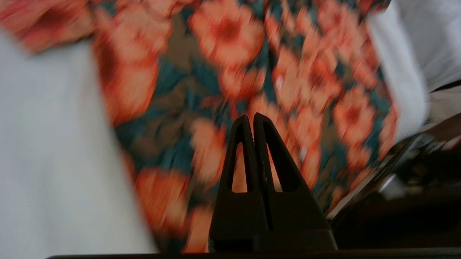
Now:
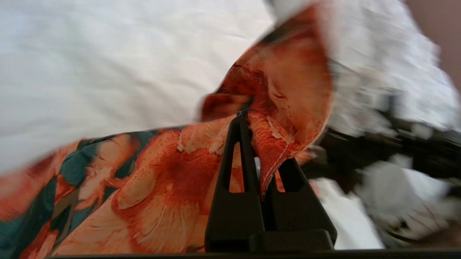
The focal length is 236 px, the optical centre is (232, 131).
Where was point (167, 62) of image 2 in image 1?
out of view
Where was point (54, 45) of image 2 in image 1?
out of view
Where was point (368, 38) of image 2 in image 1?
out of view
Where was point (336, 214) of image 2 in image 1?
[394, 31]
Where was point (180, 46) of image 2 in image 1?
out of view
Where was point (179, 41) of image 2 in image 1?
out of view
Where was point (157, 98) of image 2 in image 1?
out of view
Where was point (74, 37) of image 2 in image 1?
out of view
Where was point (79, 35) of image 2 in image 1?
out of view
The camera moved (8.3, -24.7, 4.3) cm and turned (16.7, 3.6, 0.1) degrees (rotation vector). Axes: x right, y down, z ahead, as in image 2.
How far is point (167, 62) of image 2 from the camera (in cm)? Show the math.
Same point in image 1: out of view, so can't triangulate
Depth by eye ≈ 43.6 cm
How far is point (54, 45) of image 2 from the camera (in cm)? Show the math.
Same point in image 1: out of view, so can't triangulate
Depth by eye ≈ 34.6 cm
